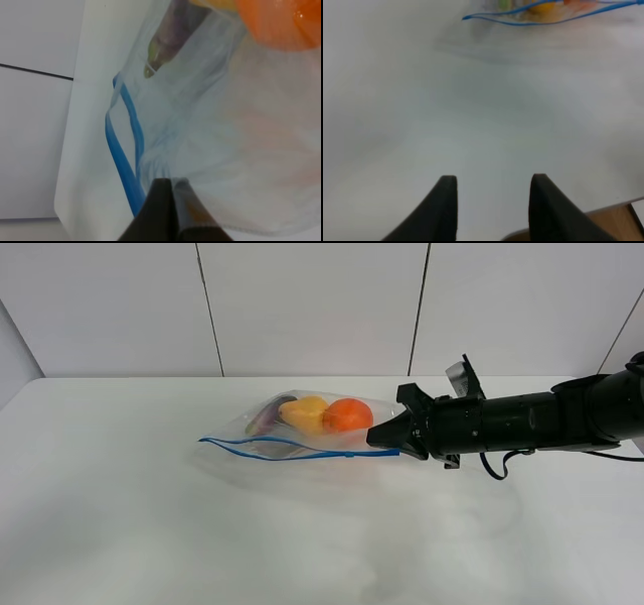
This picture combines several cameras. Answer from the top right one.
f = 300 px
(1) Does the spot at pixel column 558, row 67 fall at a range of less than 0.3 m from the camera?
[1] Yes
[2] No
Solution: [2] No
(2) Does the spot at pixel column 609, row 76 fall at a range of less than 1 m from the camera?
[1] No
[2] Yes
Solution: [2] Yes
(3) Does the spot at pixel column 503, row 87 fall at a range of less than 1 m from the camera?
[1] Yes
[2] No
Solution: [1] Yes
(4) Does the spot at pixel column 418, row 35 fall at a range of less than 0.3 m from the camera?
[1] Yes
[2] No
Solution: [2] No
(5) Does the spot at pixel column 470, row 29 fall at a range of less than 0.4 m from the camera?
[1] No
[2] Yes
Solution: [1] No
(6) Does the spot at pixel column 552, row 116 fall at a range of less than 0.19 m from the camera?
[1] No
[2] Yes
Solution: [1] No
